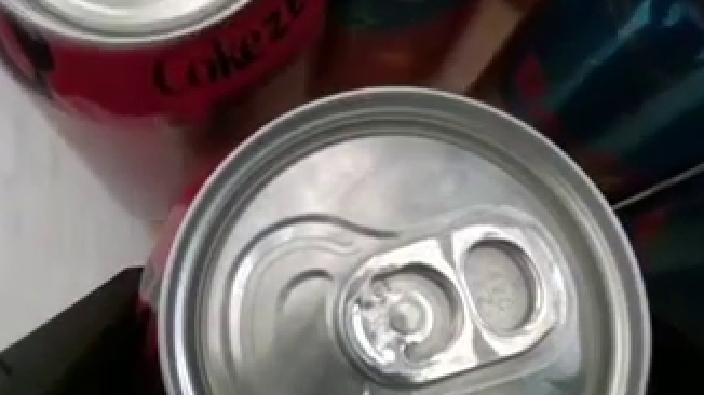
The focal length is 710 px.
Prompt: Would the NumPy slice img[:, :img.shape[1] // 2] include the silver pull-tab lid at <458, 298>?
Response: no

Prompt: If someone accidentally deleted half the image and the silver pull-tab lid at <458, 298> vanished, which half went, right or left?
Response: right

